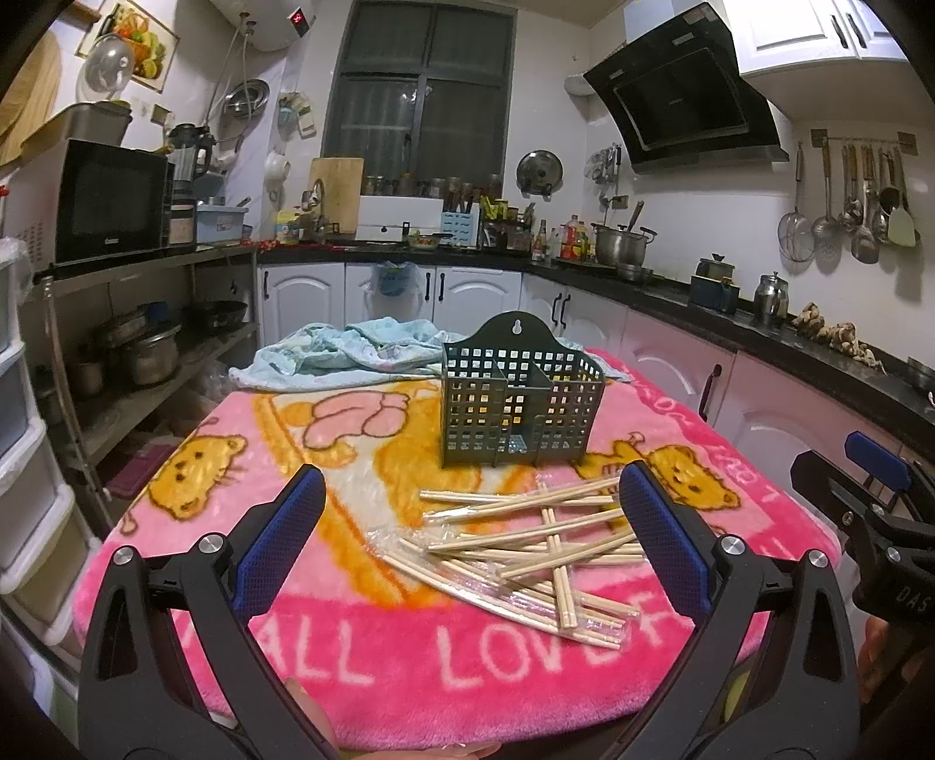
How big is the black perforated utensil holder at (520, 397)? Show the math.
Physical size ≈ 17.3 cm
Edge pixels: (523, 312), (523, 462)
Apparent size = 462 - 312 = 150 px
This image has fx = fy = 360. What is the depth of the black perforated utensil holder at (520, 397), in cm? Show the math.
Depth = focal length · physical size / apparent size = 360 · 17.3 / 150 = 41.5 cm
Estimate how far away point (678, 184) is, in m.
1.24
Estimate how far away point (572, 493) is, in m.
0.33
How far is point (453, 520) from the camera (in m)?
0.30
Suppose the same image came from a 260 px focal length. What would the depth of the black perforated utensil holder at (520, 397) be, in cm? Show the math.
Depth = focal length · physical size / apparent size = 260 · 17.3 / 150 = 30.0 cm
